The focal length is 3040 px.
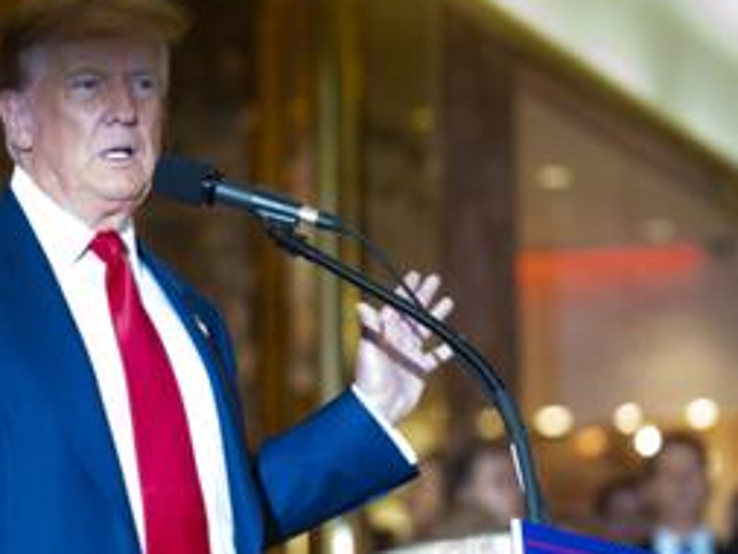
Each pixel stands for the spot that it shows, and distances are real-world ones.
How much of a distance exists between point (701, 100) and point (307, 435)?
29.2 feet

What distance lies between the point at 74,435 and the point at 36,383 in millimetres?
69

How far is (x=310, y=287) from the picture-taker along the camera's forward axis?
771cm

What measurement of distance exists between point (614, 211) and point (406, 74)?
3615mm

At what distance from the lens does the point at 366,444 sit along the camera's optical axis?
3.55 meters

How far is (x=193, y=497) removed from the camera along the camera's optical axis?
3.25 metres

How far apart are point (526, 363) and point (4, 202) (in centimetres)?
804

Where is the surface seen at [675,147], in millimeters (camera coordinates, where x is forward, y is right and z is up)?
(11819, 1192, 505)

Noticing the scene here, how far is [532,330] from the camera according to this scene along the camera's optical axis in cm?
1137

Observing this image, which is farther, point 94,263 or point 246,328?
point 246,328

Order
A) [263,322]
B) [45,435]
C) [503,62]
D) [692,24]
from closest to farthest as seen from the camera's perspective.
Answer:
[45,435] < [263,322] < [503,62] < [692,24]

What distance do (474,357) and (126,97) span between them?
0.51 meters

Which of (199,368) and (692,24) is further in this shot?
(692,24)

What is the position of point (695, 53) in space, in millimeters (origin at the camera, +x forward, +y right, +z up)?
(12172, 1310, 894)

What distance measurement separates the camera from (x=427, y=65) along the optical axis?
27.2ft

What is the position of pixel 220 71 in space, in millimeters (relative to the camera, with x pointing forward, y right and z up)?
(7887, -386, 533)

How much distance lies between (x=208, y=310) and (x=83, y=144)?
0.32 metres

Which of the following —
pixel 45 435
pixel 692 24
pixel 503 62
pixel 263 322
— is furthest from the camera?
pixel 692 24

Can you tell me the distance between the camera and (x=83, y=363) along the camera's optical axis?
3228 mm

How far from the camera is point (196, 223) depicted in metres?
7.88

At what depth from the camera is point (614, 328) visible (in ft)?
40.8

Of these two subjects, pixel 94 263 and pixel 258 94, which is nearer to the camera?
pixel 94 263

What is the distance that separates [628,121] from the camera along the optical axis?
1120 cm
